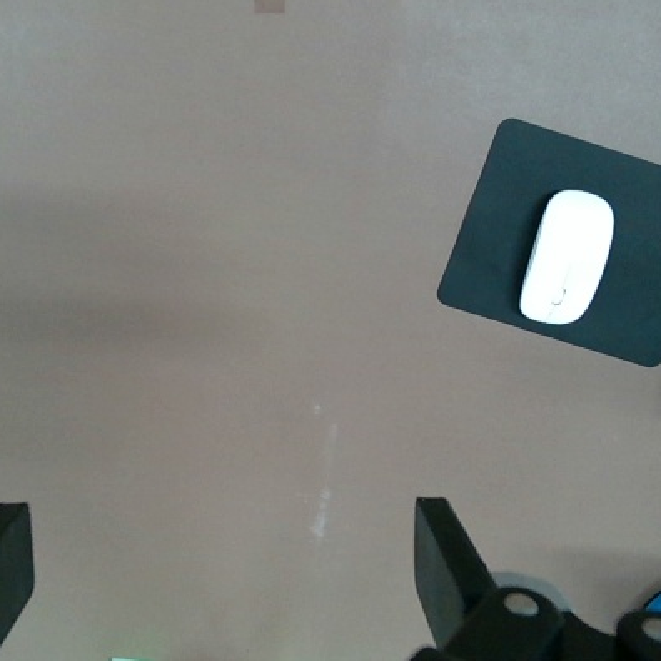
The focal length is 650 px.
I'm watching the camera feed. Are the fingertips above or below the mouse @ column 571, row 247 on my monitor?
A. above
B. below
B.
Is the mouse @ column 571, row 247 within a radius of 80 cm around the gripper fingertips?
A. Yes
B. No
A.
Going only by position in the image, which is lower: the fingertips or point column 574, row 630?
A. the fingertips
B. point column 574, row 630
B.
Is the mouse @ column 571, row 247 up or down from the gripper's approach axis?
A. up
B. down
A.
